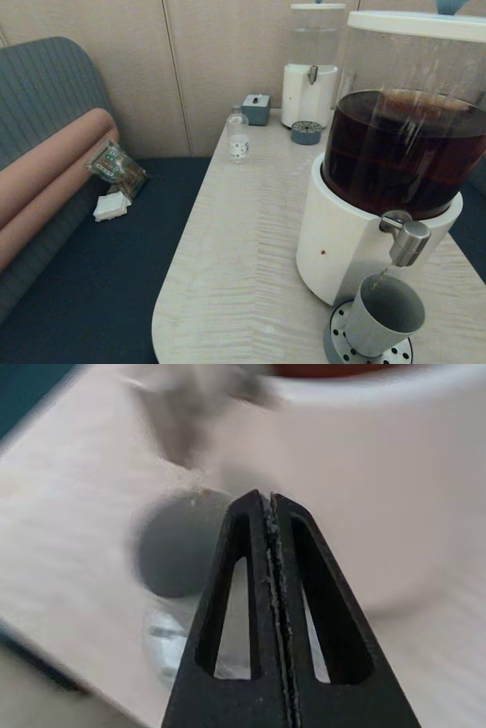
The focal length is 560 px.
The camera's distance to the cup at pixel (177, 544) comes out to 308 millimetres.
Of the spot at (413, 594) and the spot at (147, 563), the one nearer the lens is the spot at (147, 563).
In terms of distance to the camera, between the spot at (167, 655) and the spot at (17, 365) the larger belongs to the spot at (17, 365).
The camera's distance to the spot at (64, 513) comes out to 545 millimetres.
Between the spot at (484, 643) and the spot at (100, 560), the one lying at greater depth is the spot at (100, 560).
